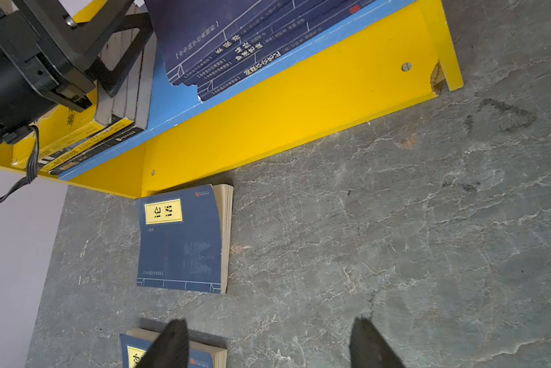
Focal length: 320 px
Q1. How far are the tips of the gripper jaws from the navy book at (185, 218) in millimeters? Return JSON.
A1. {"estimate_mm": 380}

